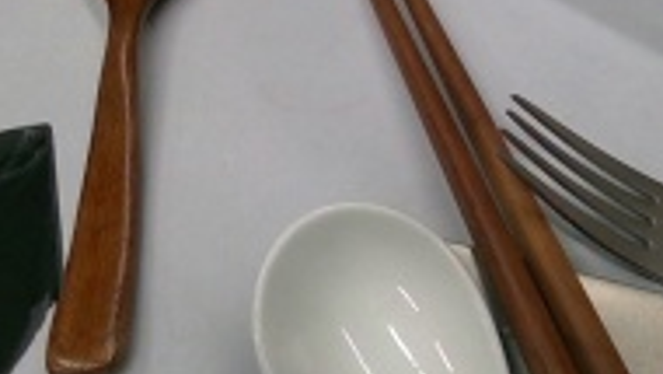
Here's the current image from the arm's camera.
Distance from the surface at <197, 138> to the surface at <427, 291>? Round it.
=> 3 inches
How far is the surface at <259, 75> beyond the surface at <619, 284> as seen from the camera? Round it.
=> 2 inches
Please report the distance between the lens and the surface at <507, 145>. Round it.
=> 7 inches
ok so the surface at <308, 358> and the surface at <197, 138>, which one is further away from the camera in this shot
=> the surface at <197, 138>
I want to know how far the surface at <507, 145> is from the surface at <553, 344>. Round it.
=> 2 inches
Please estimate how far the surface at <619, 284> lies from the surface at <259, 75>. Round it.
=> 4 inches
Quick sanity check: the surface at <553, 344> more than 2.4 inches out from the camera?
=> yes
How far away from the viewer does the surface at <427, 291> sit? Round it.
=> 6 inches
